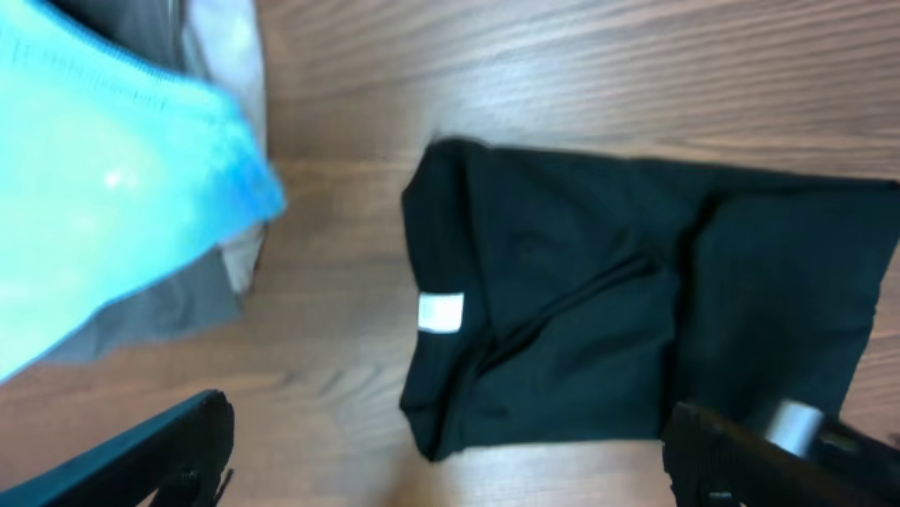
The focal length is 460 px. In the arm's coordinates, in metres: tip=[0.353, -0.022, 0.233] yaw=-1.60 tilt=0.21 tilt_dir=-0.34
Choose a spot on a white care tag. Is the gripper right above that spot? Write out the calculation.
White care tag: at (439, 304)
Where the gripper would land: (428, 216)
Gap right in the image ≈ 0.008 m
Gap up in the image ≈ -0.065 m
Image right, in the arm's axes = (cos(yaw), sin(yaw)) = (cos(-1.60), sin(-1.60)) = (-0.029, -1.000)
Image up, in the arm's axes = (-sin(yaw), cos(yaw)) = (1.000, -0.029)
Move = gap right × image right + gap up × image up = 0.008 × (-0.029, -1.000) + (-0.065) × (1.000, -0.029) = (-0.065, -0.006) m
Target = tip + move = (0.353, -0.022) + (-0.065, -0.006) = (0.288, -0.028) m
Distance to move = √((-0.065)² + (-0.006)²) = 0.065 m
Lined up (within 0.02 m)? 0.065 ≥ 0.02, so no
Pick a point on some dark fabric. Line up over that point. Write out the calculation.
Dark fabric: at (667, 280)
Where the gripper would land: (428, 216)
Gap right in the image ≈ 0.175 m
Gap up in the image ≈ -0.046 m
Image right, in the arm's axes = (cos(yaw), sin(yaw)) = (cos(-1.60), sin(-1.60)) = (-0.029, -1.000)
Image up, in the arm's axes = (-sin(yaw), cos(yaw)) = (1.000, -0.029)
Move = gap right × image right + gap up × image up = 0.175 × (-0.029, -1.000) + (-0.046) × (1.000, -0.029) = (-0.051, -0.174) m
Target = tip + move = (0.353, -0.022) + (-0.051, -0.174) = (0.302, -0.196) m
Distance to move = √((-0.051)² + (-0.174)²) = 0.181 m
Lined up before the move (within 0.02 m)? 0.181 ≥ 0.02, so no
